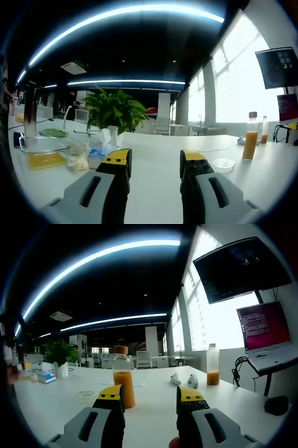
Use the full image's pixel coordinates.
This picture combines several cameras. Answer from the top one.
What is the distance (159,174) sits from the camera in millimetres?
281

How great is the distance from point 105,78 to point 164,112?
3514mm

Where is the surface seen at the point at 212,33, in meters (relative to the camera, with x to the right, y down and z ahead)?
(1.428, -1.746, 1.392)

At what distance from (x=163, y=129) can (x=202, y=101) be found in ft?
4.979

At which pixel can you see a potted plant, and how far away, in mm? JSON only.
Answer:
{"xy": [114, 112], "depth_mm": 371}

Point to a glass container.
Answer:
(42, 151)

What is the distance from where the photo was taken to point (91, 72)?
348.6 cm

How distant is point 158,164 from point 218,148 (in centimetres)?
44.2

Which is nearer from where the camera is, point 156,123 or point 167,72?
point 156,123

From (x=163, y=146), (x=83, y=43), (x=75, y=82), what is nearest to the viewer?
(x=163, y=146)

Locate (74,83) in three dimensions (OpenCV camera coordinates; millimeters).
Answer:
(-4101, -1450, 4172)

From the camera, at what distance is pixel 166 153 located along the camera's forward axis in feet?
1.629

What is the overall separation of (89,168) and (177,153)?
1.417 feet

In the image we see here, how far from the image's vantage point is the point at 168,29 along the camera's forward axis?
1.594m

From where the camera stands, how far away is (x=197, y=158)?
8.1 centimetres

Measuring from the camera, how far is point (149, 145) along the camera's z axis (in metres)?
0.644

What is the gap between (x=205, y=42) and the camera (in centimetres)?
172.5

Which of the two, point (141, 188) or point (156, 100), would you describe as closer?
point (141, 188)

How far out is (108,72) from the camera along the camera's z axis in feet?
11.872
